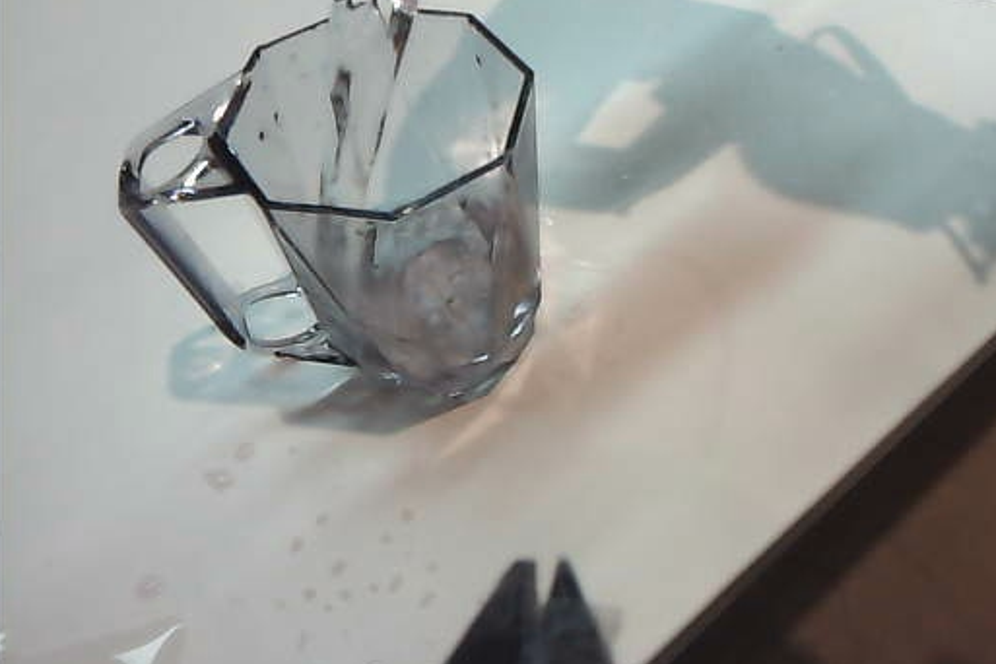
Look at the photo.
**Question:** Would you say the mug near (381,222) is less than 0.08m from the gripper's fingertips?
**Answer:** nope

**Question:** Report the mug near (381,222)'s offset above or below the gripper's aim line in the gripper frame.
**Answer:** down 0.021m

